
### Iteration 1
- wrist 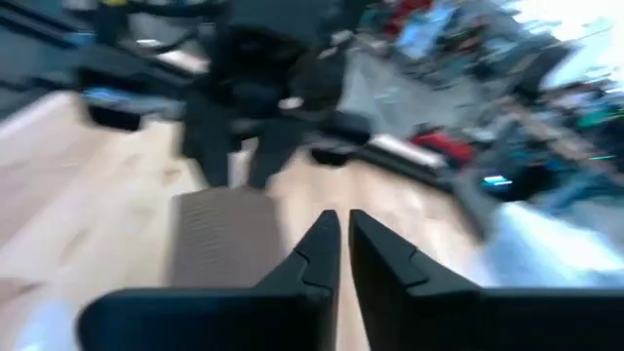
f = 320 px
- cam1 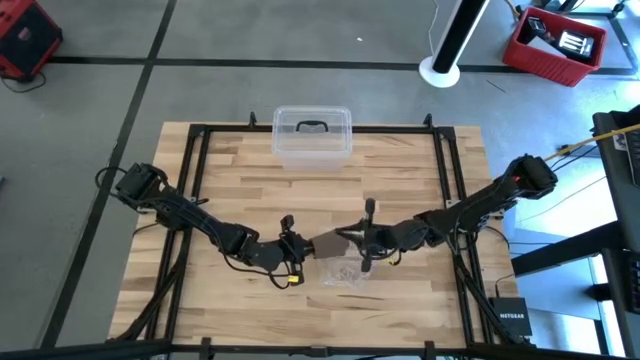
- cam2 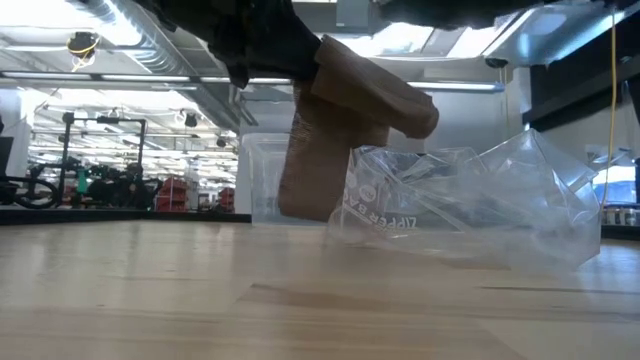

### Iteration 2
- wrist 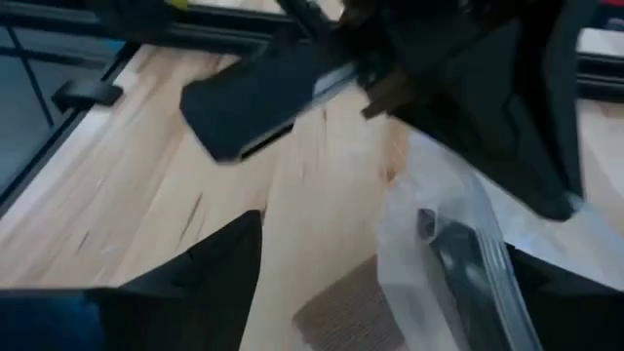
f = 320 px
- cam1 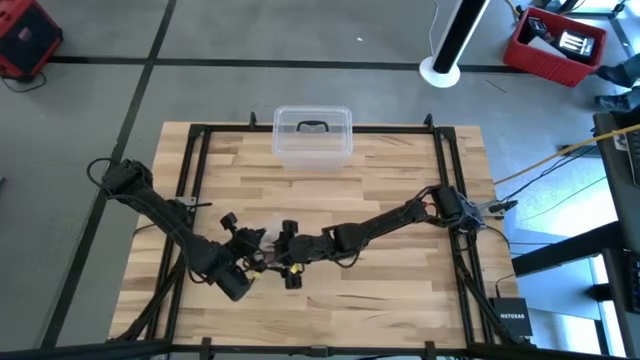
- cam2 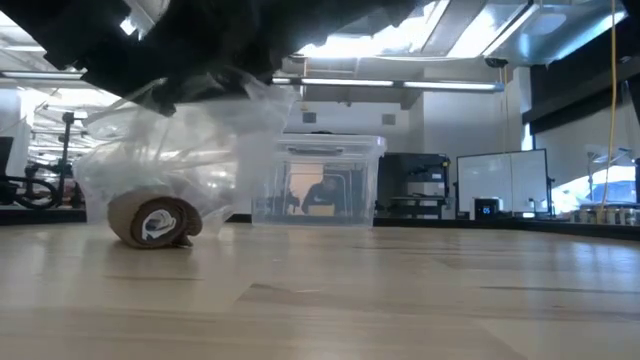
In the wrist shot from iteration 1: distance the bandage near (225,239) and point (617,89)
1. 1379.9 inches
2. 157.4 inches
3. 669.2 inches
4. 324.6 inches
2

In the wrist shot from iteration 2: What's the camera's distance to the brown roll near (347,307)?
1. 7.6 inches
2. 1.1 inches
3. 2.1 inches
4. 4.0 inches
1

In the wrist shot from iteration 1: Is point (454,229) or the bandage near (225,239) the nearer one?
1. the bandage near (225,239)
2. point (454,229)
1

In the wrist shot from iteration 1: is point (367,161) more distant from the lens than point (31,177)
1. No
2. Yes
2

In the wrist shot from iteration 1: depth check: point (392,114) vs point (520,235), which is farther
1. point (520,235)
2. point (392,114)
2

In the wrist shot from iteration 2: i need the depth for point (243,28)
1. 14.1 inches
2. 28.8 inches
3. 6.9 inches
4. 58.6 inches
1

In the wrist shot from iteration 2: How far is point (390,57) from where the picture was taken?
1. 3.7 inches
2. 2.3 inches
1

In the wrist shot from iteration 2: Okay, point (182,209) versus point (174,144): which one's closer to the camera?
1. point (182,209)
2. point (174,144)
1

